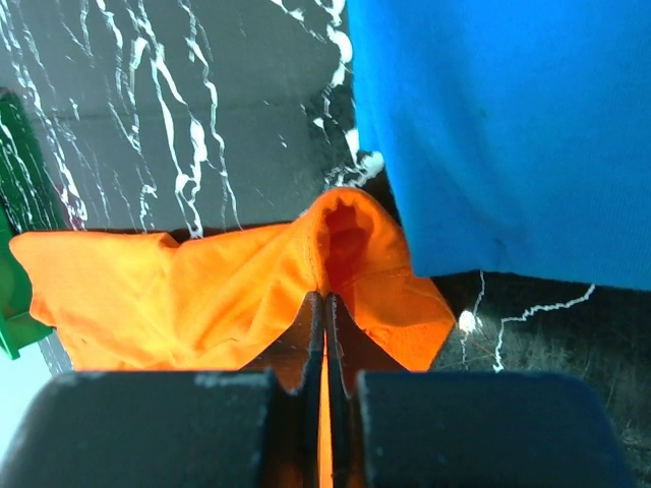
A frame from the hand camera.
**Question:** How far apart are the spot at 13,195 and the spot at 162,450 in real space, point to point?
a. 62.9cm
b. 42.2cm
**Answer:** a

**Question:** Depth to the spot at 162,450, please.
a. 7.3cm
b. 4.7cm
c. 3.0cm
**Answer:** c

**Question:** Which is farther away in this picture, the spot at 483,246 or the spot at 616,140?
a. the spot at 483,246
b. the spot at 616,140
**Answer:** a

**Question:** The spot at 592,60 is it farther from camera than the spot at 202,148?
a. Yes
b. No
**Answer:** b

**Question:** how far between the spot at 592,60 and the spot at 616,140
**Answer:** 1.7cm

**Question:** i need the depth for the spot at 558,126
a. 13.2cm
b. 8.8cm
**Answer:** b

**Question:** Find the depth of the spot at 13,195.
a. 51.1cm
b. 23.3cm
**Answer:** a

